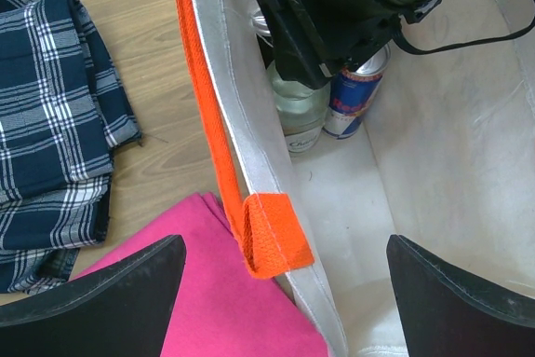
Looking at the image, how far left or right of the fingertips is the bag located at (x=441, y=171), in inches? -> 4.9 inches to the right
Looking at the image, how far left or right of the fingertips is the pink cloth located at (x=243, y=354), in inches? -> 2.0 inches to the left
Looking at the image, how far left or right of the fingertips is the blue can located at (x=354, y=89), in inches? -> 2.2 inches to the right
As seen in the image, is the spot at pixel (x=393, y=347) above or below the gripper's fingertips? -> below
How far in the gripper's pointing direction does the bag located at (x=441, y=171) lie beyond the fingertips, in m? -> 0.130 meters
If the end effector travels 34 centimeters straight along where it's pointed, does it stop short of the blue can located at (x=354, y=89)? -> nope
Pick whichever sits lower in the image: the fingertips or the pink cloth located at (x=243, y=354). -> the pink cloth located at (x=243, y=354)
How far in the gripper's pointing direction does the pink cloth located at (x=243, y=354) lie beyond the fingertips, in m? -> 0.030 meters
